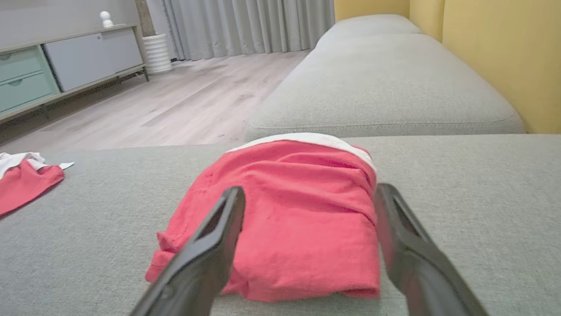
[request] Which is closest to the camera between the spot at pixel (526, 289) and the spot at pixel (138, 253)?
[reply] The spot at pixel (526, 289)
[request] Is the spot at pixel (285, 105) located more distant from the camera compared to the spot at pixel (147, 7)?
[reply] No
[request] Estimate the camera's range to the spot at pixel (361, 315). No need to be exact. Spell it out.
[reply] One hundred ninety-six millimetres
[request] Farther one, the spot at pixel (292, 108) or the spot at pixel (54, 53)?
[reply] The spot at pixel (54, 53)
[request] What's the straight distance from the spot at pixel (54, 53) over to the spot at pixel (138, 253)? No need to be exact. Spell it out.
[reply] Two thousand four hundred fifty-one millimetres
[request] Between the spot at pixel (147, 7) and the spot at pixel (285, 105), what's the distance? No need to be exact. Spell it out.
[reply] Three thousand one hundred sixty-one millimetres
